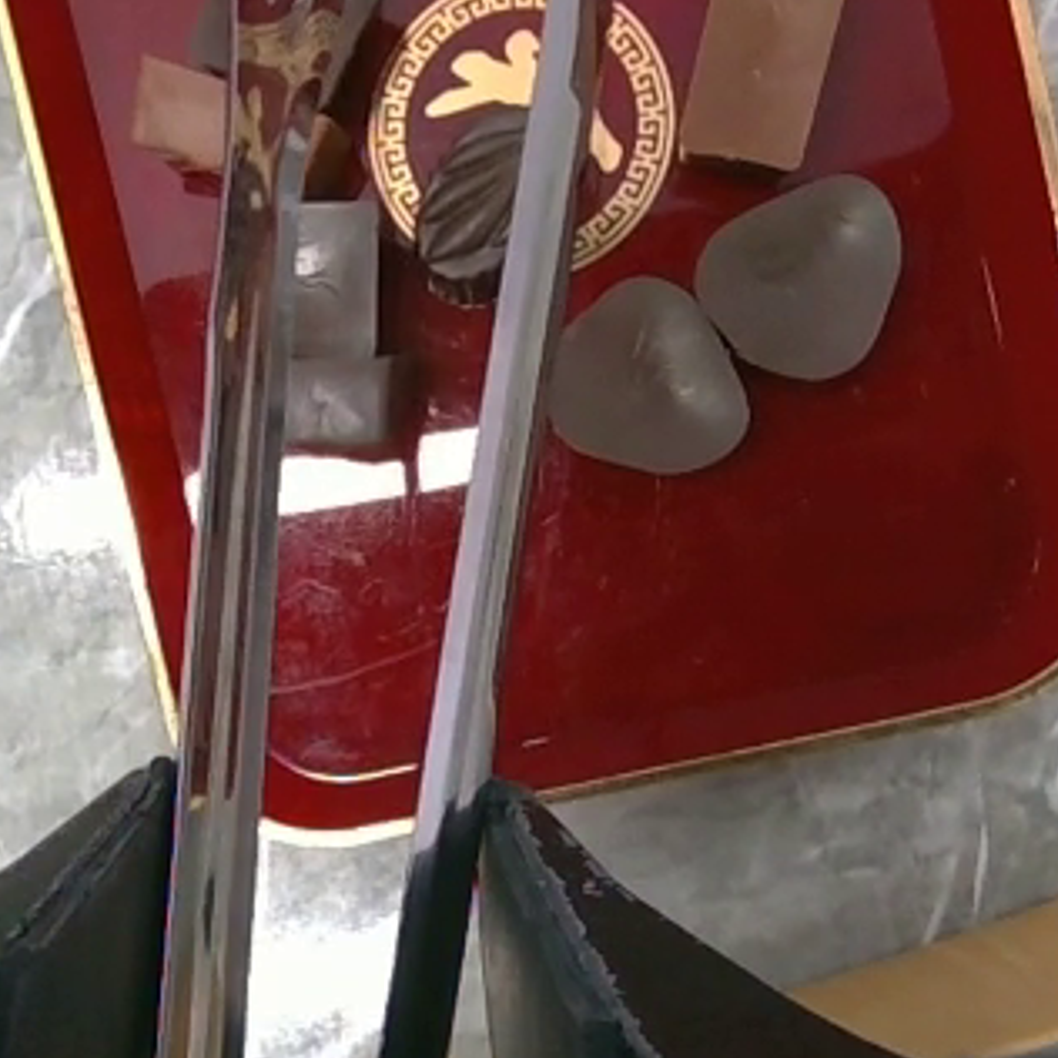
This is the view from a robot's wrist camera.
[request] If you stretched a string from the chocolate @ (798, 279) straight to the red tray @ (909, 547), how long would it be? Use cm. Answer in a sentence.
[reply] The estimated distance from the red tray @ (909, 547) to the chocolate @ (798, 279) is 5.3 cm.
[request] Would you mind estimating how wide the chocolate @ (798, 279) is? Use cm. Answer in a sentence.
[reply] The breadth of the chocolate @ (798, 279) is about 3.2 cm.
